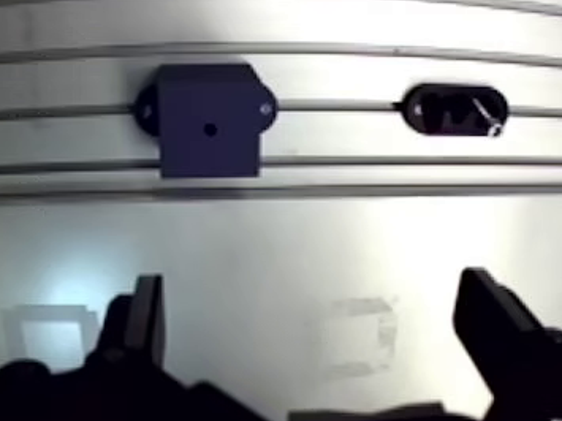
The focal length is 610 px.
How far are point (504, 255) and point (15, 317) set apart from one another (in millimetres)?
495

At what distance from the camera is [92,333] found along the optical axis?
1.836ft

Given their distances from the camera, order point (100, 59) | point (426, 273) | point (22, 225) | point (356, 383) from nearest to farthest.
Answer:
point (100, 59) → point (22, 225) → point (426, 273) → point (356, 383)

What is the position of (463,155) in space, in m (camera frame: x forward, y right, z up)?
(0.556, 0.173, 0.051)

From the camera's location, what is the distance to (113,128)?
0.496 metres

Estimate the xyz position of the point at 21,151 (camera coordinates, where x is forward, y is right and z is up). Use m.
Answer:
(0.490, -0.223, 0.052)

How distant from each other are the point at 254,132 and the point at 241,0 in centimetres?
11.5

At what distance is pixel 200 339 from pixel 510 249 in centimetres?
32.6

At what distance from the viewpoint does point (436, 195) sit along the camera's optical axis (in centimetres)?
55.6

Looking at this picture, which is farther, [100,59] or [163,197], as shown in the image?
[163,197]

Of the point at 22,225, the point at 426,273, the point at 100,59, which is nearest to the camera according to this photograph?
the point at 100,59

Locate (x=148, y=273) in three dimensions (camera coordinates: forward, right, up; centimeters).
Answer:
(54.3, -12.1, -5.7)

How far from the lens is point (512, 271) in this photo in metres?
0.611

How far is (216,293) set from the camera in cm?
56.2

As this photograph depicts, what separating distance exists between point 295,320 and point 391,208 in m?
0.144

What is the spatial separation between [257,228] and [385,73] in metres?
0.177

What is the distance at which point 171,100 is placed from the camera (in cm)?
42.6

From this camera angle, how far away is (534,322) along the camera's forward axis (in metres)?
0.141

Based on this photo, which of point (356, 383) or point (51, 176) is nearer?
point (51, 176)

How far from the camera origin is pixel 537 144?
56.2 cm

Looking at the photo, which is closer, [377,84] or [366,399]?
[377,84]

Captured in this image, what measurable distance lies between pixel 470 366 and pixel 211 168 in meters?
0.391

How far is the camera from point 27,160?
1.622 ft
